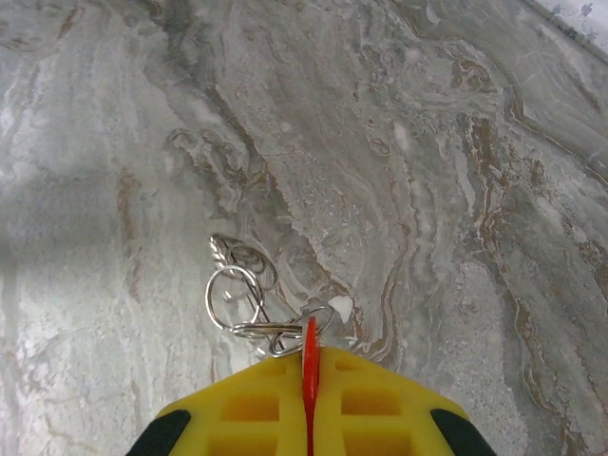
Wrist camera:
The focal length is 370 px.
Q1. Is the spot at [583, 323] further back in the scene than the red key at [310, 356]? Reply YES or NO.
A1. YES

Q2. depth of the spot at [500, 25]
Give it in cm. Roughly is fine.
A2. about 43 cm

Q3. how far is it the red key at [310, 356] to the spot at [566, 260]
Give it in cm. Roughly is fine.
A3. about 35 cm

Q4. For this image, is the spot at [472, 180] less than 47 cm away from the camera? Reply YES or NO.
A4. YES

